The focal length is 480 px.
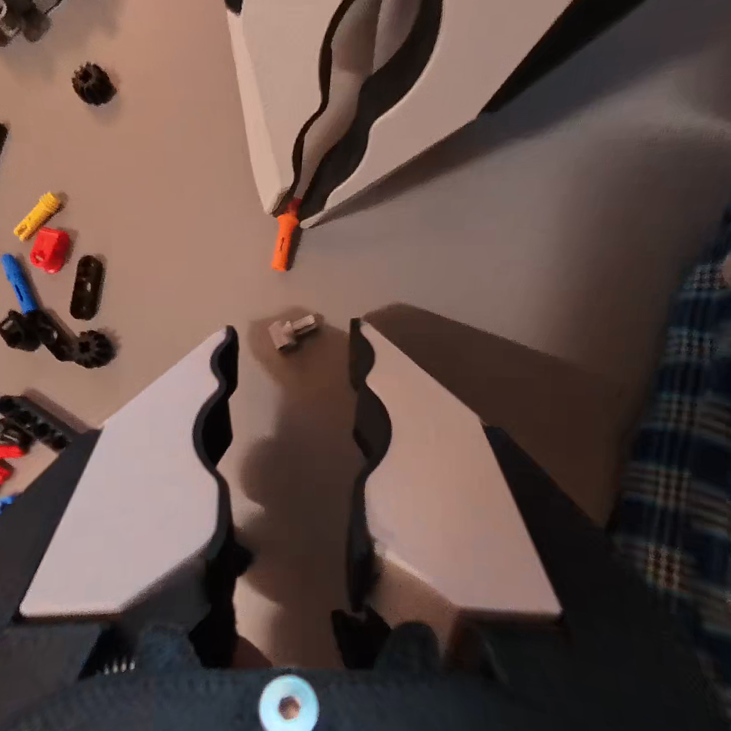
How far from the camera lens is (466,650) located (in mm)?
64

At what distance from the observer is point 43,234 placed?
154mm

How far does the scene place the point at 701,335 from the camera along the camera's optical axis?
0.144 m

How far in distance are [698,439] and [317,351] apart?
0.103 meters

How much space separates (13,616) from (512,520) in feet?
0.237

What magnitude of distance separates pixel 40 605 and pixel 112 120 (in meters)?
0.174

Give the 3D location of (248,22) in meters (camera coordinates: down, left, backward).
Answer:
(-0.071, 0.025, -0.098)

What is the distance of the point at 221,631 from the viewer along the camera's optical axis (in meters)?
0.146

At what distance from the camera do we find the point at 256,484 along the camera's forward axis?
0.153m

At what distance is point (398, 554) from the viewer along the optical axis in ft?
0.228

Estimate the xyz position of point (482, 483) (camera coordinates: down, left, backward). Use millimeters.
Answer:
(20, -19, -84)

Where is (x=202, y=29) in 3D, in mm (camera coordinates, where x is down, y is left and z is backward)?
(-123, 62, -172)

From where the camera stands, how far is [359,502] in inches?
3.05

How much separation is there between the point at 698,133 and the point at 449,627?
0.573 ft

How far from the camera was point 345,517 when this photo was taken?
15.2 centimetres

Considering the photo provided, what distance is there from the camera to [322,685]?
5.0 cm
